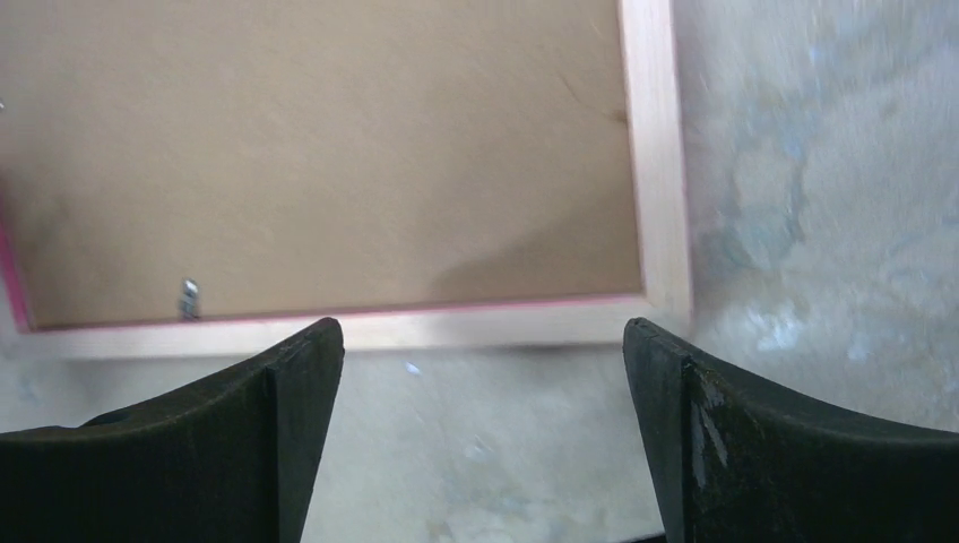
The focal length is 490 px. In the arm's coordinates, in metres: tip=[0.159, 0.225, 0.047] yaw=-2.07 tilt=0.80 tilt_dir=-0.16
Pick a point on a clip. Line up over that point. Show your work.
Clip: at (189, 300)
Where the gripper would land: (511, 309)
Error right in the picture ≈ -0.158 m
Error up in the picture ≈ -0.007 m
Picture right, in the arm's axes = (cos(yaw), sin(yaw)) = (cos(-2.07), sin(-2.07)) = (-0.479, -0.878)
Picture up, in the arm's axes = (-sin(yaw), cos(yaw)) = (0.878, -0.479)
Move = error right × picture right + error up × picture up = -0.158 × (-0.479, -0.878) + (-0.007) × (0.878, -0.479) = (0.070, 0.142) m
Goal = tip + move = (0.159, 0.225) + (0.070, 0.142) = (0.229, 0.367) m
Distance to move = √(0.070² + 0.142²) = 0.158 m
Already lined up (within 0.02 m)? 0.158 ≥ 0.02, so no
